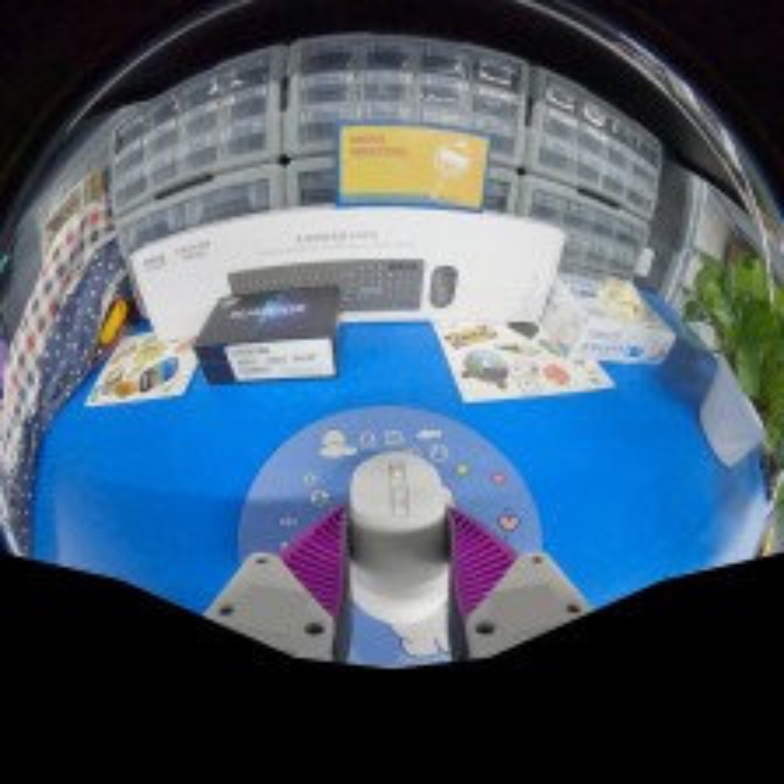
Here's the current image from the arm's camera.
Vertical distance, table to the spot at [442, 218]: 13cm
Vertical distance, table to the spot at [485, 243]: 11cm
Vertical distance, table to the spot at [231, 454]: 0cm
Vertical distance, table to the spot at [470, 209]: 14cm
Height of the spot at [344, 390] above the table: 0cm
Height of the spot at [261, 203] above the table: 15cm
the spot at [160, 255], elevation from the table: 13cm
